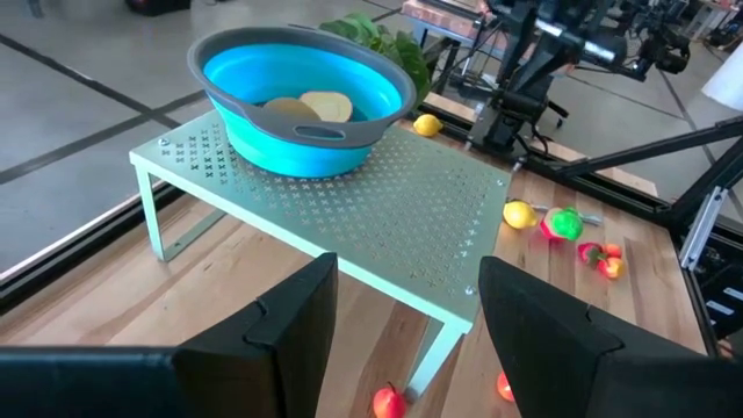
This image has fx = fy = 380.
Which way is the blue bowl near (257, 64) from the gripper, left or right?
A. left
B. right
A
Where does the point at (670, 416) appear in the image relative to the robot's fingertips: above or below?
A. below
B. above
A
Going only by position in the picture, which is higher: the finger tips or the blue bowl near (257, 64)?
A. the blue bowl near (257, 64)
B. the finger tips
A
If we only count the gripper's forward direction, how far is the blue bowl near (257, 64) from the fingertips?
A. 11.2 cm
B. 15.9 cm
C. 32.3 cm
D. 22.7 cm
C
